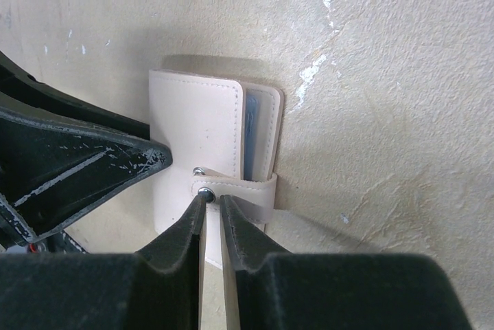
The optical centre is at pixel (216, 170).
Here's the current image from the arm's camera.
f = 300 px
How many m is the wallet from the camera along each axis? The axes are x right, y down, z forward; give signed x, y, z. 0.000, -0.026, 0.141
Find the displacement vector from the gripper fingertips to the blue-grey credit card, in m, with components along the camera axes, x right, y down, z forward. 0.018, -0.046, -0.012
